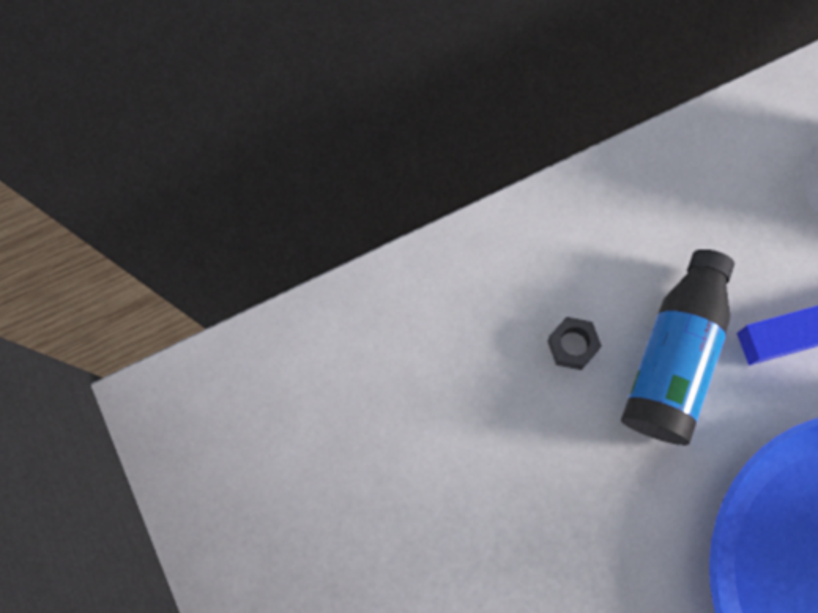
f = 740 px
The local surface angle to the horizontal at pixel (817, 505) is 0 degrees.
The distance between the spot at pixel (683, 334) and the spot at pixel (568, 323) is 8 cm.
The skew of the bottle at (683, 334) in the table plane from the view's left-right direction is 67 degrees.
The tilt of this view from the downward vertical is 18 degrees.
